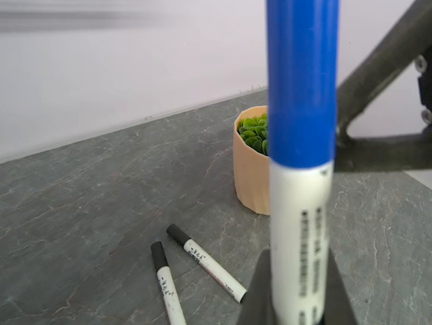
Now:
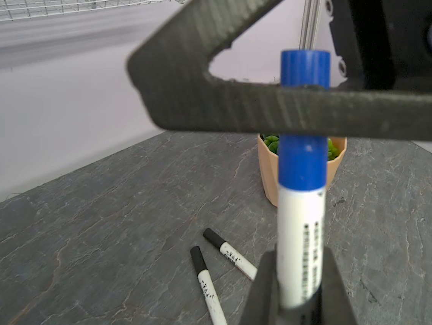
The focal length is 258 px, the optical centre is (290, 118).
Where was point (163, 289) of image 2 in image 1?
[116, 286]
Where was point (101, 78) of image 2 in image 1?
[70, 61]
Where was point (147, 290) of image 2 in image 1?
[97, 287]
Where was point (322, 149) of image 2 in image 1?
moved
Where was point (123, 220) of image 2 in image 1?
[76, 212]
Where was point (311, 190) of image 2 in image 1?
moved
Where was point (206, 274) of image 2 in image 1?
[166, 270]
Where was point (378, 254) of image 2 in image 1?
[346, 259]
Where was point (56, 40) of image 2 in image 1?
[26, 13]
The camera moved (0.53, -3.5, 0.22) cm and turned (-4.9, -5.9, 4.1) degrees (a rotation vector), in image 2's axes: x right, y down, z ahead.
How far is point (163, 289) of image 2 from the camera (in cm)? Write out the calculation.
In image 1: (116, 286)
Lens distortion: small, but non-square pixels can throw off triangulation
Depth by eye ≈ 31.7 cm
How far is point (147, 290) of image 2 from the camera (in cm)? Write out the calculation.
In image 1: (97, 287)
Lens distortion: small, but non-square pixels can throw off triangulation
Depth by eye ≈ 31.4 cm
